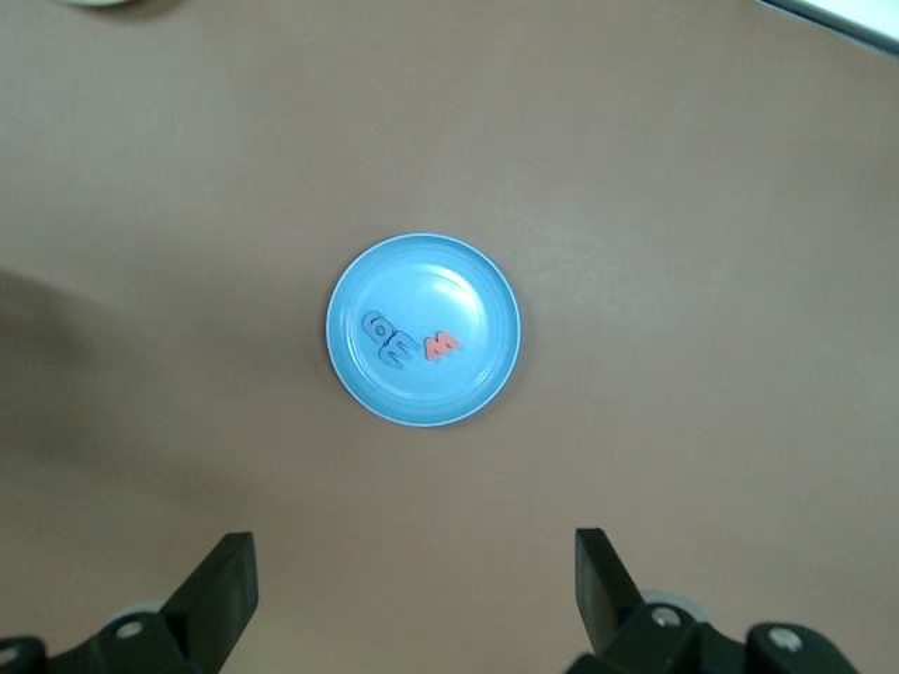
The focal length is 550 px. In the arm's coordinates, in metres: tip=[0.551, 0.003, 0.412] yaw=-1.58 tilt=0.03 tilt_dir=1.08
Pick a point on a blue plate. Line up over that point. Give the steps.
Blue plate: at (423, 330)
Spot straight below the gripper: (448, 356)
Gap right in the picture ≈ -0.025 m
Gap up in the picture ≈ 0.027 m
Picture right, in the arm's axes = (cos(yaw), sin(yaw)) = (cos(-1.58), sin(-1.58)) = (-0.009, -1.000)
Picture up, in the arm's axes = (-sin(yaw), cos(yaw)) = (1.000, -0.009)
Move = gap right · picture right + gap up · picture up = -0.025 · (-0.009, -1.000) + 0.027 · (1.000, -0.009) = (0.027, 0.025) m
Target = tip + move = (0.551, 0.003) + (0.027, 0.025) = (0.578, 0.028) m
Length of the move = √(0.027² + 0.025²) = 0.037 m
Lined up to begin with (within 0.02 m)? 0.037 ≥ 0.02, so no
